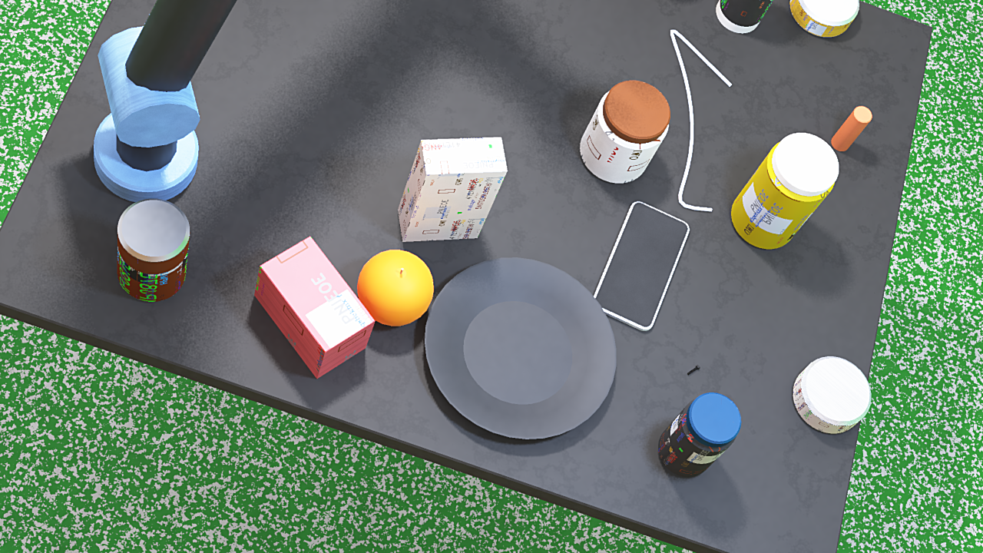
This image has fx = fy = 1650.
The range from the camera to the box at column 451, row 188 is 1.79 m.
Judging by eye, the surface at column 171, row 242 is 1.71 m from the camera.
From the camera's viewpoint, the closer of the cylinder at column 851, row 128 and the surface at column 134, row 261 is the surface at column 134, row 261.
The can at column 832, row 395 has a depth from the camera of 1.88 m.
Comparing how far the surface at column 938, row 285 and the phone at column 641, row 266 are from the camera, the nearer is the phone at column 641, row 266.
Seen from the camera, the surface at column 466, row 378 lies at a depth of 1.83 m.
The range from the camera to the surface at column 438, row 180 is 1.76 m.
